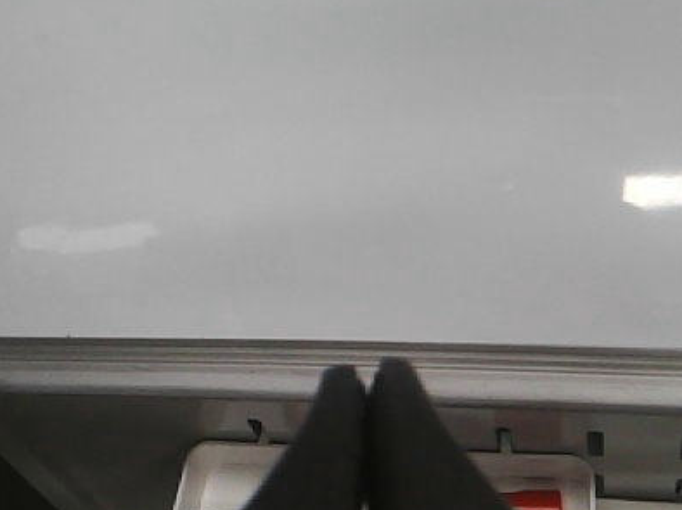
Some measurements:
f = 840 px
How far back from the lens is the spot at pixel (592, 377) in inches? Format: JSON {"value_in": 10.1}
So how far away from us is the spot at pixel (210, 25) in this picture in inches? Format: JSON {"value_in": 10.9}
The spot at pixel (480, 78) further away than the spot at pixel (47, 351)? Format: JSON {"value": false}
